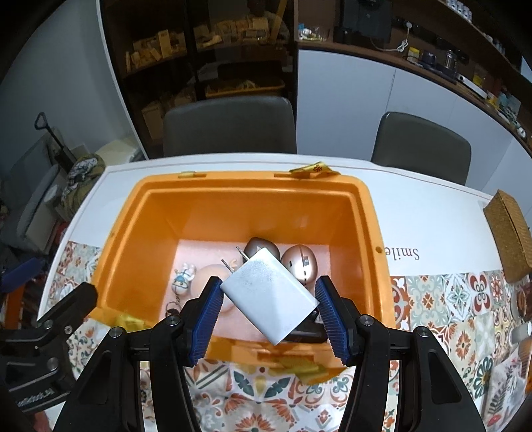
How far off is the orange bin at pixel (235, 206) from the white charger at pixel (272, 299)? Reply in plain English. Straight-line distance, the white charger at pixel (272, 299) to the orange bin at pixel (235, 206): 17.1 cm.
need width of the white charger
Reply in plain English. A grasp on the white charger requires a jaw opening of about 4.4 cm.
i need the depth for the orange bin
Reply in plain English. The orange bin has a depth from the camera of 25.5 cm.
